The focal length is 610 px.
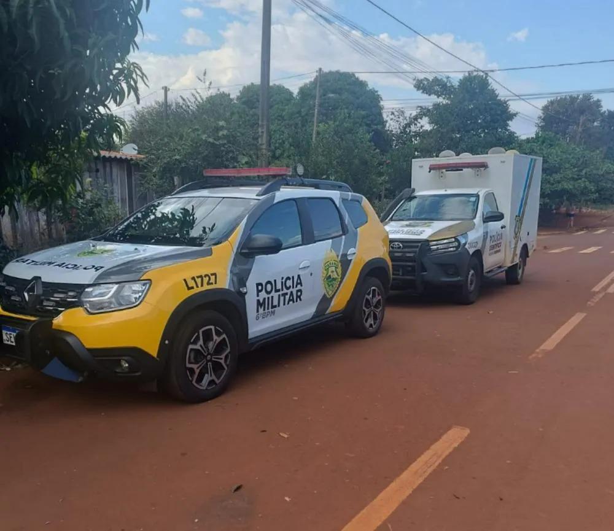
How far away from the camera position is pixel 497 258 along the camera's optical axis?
430 inches

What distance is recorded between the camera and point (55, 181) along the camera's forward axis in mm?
6500

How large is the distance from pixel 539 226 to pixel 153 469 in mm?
35491

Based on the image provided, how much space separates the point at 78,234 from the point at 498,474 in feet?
26.5

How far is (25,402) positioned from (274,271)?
2.36 m

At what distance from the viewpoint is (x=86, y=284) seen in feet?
14.7

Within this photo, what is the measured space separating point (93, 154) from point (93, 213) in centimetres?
294

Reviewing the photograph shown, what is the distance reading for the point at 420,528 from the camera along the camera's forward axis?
321cm

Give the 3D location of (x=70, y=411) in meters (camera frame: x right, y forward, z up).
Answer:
(-1.86, 4.77, -1.15)

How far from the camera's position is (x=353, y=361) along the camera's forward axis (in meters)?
6.31

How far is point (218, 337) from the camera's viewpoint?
5051 mm

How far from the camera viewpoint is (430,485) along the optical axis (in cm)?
368

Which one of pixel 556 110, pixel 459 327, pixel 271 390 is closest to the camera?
pixel 271 390

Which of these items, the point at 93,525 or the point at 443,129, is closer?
the point at 93,525

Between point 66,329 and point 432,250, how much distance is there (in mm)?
6319

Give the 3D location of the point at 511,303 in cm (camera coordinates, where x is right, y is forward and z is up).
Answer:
(337, 998, -63)

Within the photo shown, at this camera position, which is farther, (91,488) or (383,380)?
(383,380)

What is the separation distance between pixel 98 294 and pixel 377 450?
2299mm

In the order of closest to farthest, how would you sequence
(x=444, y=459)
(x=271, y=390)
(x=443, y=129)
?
(x=444, y=459) → (x=271, y=390) → (x=443, y=129)

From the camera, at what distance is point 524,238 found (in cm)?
1232

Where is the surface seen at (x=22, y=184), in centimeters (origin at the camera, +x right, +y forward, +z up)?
(-285, 607, 81)

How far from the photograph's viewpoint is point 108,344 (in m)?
4.38

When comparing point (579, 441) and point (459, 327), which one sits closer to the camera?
point (579, 441)
